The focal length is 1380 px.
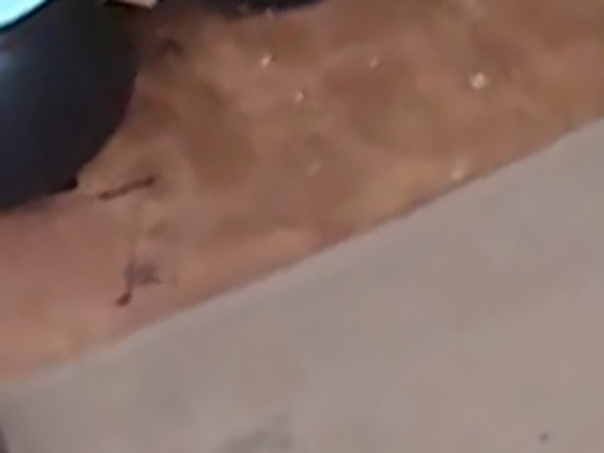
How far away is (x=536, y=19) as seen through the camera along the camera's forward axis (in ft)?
1.72

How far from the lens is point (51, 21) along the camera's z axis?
422 mm

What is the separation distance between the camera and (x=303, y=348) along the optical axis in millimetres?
419

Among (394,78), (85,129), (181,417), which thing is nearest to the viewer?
(181,417)

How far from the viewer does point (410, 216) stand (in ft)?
1.50

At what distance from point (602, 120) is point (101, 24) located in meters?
0.18

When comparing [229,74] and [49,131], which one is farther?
[229,74]

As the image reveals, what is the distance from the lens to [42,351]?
0.41 m

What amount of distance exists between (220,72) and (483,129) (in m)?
0.10

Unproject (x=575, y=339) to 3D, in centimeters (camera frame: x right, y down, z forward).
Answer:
(8.2, 3.4, 42.9)

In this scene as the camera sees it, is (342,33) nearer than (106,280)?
No

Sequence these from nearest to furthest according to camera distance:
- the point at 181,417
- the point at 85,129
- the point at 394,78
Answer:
the point at 181,417, the point at 85,129, the point at 394,78

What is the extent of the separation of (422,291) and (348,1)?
13.8 centimetres

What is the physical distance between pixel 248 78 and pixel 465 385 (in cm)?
14.2

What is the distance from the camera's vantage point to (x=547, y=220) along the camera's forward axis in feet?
1.50

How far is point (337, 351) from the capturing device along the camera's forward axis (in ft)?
1.38

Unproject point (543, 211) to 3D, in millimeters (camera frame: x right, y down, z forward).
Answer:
(78, -5, 461)

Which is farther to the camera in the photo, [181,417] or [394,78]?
[394,78]

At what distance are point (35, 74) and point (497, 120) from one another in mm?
165

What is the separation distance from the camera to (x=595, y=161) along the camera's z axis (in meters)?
0.48

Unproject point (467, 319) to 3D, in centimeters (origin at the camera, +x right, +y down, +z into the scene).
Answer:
(5.0, 2.8, 43.1)

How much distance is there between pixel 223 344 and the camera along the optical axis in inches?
16.48

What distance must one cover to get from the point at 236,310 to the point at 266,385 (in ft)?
0.10
